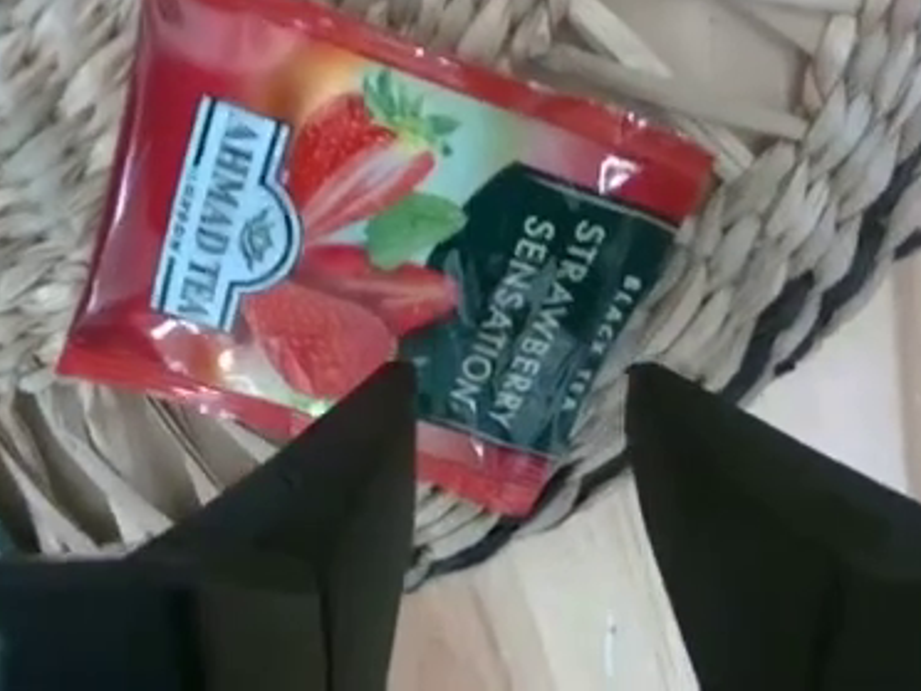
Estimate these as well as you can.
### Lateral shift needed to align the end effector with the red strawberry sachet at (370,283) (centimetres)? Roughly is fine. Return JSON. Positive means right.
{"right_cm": -2}

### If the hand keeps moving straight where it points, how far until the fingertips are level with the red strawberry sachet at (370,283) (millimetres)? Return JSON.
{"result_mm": 6}

